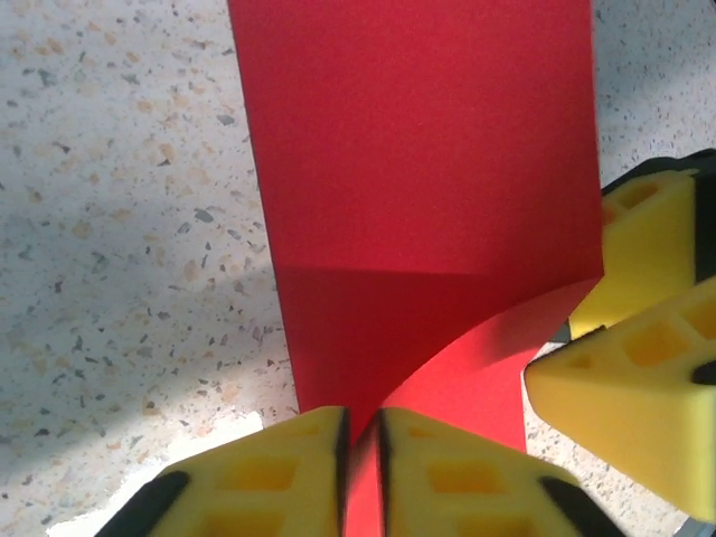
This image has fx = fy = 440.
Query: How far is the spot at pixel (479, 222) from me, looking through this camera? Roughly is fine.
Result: 11 centimeters
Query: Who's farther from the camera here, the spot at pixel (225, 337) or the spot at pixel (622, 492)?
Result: the spot at pixel (622, 492)
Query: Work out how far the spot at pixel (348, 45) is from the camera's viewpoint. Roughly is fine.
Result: 11 centimeters
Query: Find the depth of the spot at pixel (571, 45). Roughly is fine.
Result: 10 centimeters
